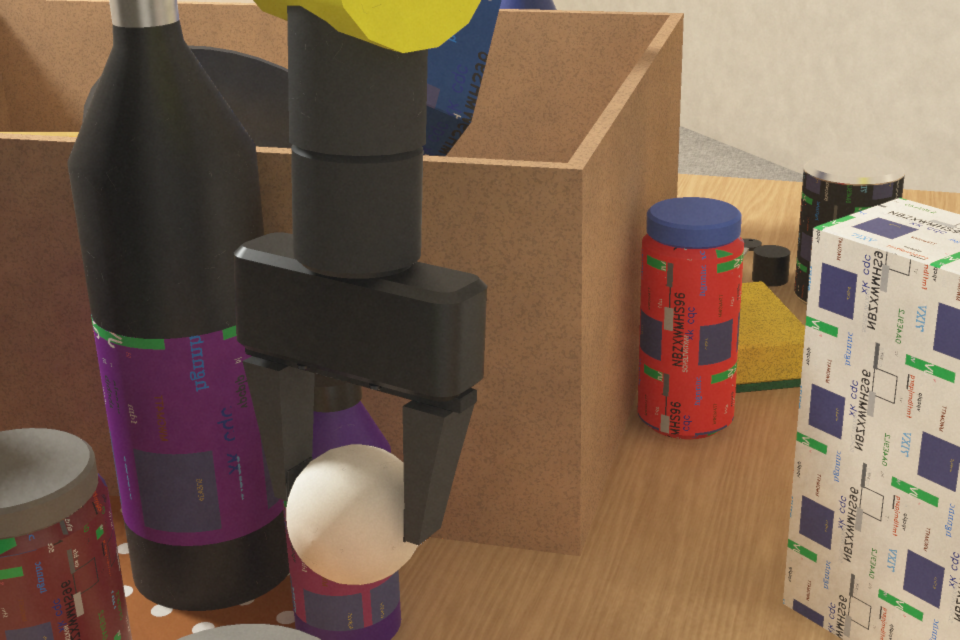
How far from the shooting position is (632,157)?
783mm

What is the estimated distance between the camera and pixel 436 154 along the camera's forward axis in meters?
0.790

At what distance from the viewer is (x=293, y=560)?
0.632m

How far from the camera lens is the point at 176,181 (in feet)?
1.925

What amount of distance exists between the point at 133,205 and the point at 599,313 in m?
0.257

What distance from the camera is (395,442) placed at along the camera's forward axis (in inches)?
28.22

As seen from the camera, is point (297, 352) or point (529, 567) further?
point (529, 567)

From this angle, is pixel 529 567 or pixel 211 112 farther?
pixel 529 567

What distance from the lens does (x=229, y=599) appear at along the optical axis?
67.8cm

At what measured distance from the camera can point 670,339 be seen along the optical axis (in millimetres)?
801

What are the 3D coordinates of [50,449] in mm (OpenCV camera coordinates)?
(-193, 58, 589)

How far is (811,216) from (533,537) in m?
0.402

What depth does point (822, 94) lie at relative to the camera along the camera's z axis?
3971 millimetres

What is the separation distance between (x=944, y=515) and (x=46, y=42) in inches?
33.73

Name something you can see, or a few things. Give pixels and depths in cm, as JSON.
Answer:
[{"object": "jar", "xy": [690, 316], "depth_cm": 79.1}, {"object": "ball", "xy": [350, 515], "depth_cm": 50.7}]

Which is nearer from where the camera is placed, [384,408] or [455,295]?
[455,295]

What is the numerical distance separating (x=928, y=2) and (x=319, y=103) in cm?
340.1

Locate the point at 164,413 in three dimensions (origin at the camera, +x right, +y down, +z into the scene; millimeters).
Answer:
(-152, 45, 631)
